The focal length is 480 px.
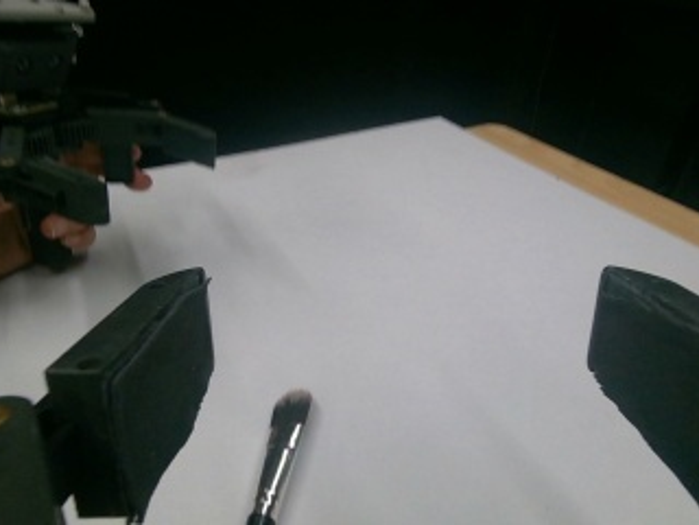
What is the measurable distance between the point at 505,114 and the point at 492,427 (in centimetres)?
142.8

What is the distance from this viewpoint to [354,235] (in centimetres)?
38.4

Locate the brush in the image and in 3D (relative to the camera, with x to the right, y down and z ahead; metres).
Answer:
(280,453), at (-0.032, 0.088, 0.219)

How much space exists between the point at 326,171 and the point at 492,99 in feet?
3.76

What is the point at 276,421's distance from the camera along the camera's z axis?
0.23m

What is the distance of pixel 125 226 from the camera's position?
0.39 m

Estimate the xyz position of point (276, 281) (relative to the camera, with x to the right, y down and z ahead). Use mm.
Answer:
(-51, 13, 333)

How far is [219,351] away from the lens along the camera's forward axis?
27.9 cm

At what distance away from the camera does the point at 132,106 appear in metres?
0.31

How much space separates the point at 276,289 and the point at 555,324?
18.5cm

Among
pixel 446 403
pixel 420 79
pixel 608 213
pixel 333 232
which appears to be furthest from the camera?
pixel 420 79

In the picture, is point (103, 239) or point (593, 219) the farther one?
point (593, 219)

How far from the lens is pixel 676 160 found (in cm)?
135.3

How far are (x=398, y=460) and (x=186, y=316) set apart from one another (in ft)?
0.56

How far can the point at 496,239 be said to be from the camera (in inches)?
15.05

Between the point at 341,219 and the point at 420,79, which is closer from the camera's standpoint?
the point at 341,219

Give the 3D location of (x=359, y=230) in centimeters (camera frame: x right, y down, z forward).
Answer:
(0.8, -2.6, 38.8)

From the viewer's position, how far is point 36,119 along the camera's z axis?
0.27 m
